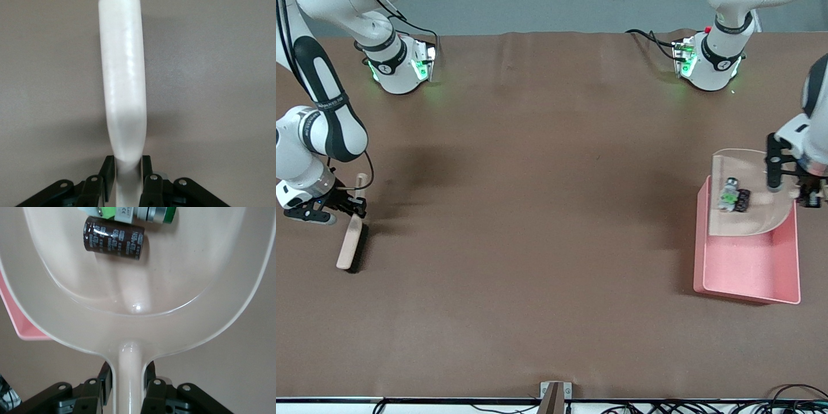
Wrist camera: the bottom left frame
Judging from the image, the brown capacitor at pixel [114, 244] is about 2.2 inches long.
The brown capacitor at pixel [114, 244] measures 1.2 inches across.
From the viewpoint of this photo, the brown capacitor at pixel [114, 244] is 6.1 inches away.
